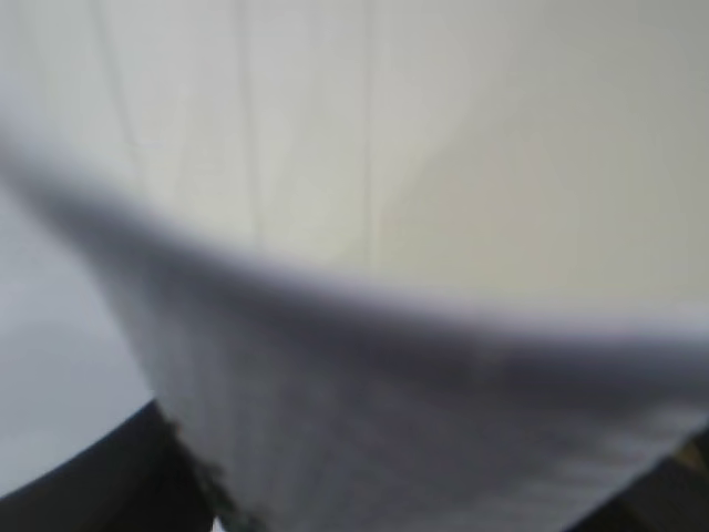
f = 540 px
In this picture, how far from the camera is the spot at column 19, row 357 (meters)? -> 0.338
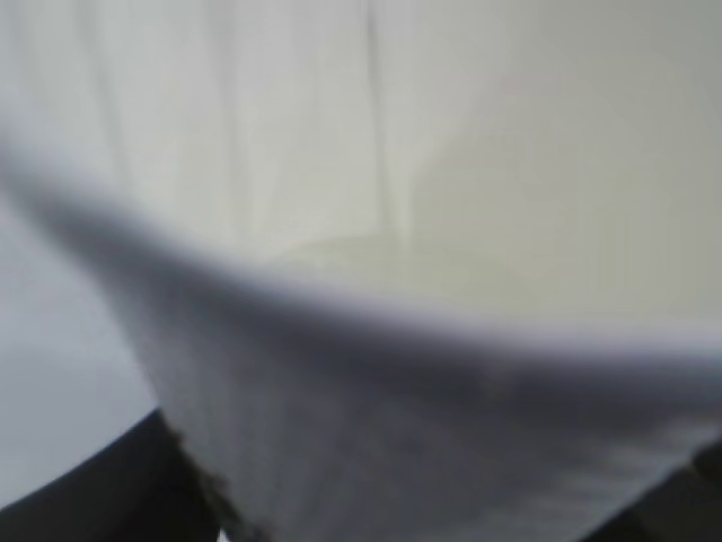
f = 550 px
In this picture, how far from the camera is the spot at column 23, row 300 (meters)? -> 0.380
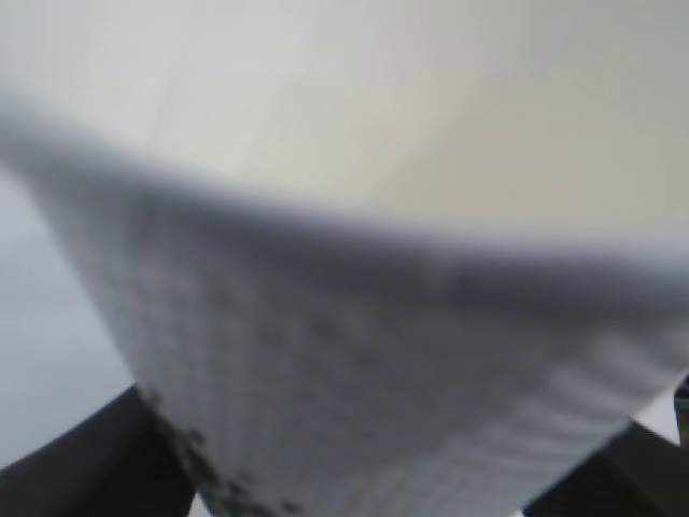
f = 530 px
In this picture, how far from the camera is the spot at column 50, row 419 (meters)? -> 0.254
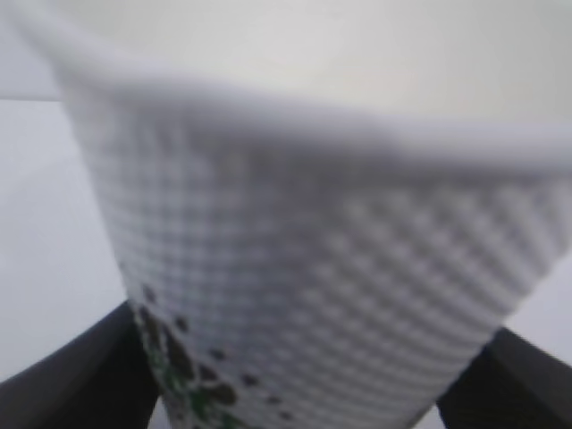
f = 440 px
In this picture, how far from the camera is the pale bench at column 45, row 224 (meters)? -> 0.210
